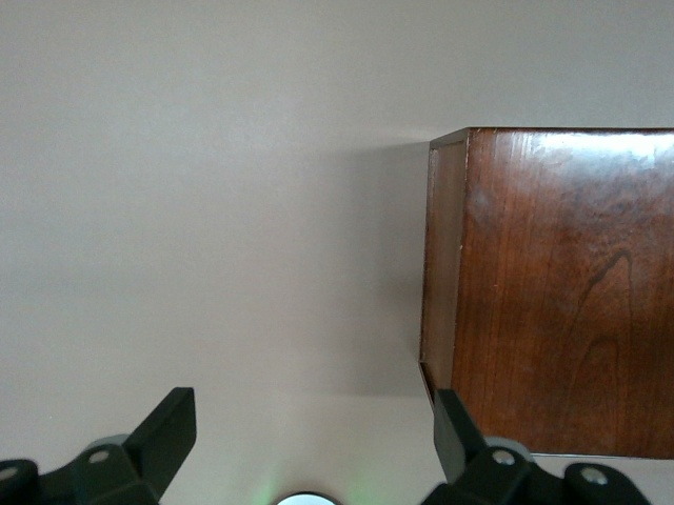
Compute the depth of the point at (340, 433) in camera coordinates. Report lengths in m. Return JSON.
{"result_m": 0.69}
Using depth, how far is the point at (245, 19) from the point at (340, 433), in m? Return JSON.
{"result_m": 0.65}
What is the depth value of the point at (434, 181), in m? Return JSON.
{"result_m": 0.56}
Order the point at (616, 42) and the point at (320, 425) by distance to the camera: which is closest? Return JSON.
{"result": "point at (616, 42)"}
